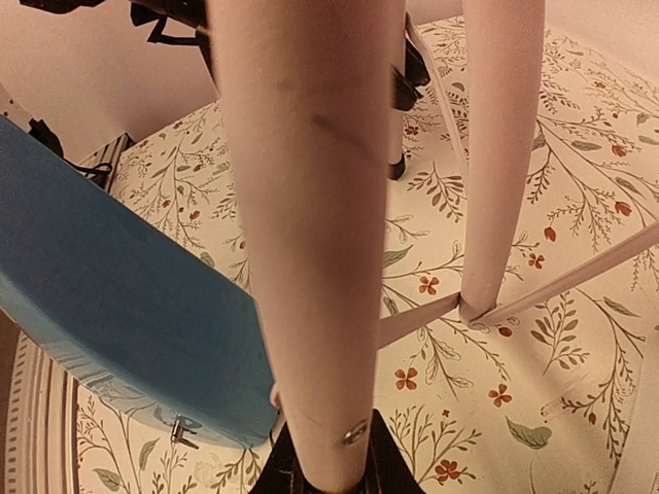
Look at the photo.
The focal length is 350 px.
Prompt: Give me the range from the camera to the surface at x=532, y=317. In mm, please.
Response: 184

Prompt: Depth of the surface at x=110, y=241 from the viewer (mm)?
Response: 119

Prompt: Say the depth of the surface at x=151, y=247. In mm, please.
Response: 137

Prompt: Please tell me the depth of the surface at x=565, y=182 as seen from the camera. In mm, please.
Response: 234

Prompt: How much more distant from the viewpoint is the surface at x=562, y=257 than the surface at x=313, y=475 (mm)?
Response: 138

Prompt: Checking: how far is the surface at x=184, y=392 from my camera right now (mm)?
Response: 135

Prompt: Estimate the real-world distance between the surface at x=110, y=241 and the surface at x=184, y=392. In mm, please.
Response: 71

